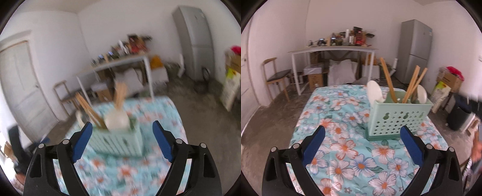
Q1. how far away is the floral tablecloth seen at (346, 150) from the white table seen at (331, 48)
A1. 112.1 cm or so.

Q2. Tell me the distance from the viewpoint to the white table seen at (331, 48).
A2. The camera is 95.7 cm from the white table seen at (331, 48).

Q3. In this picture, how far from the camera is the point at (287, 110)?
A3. Estimated at 96.9 cm.

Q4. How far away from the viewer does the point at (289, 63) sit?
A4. That's 139.8 cm.

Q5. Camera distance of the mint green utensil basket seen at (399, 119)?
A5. Somewhere near 23.1 cm.

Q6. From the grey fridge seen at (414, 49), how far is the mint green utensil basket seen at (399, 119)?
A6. Around 203.8 cm, point to point.

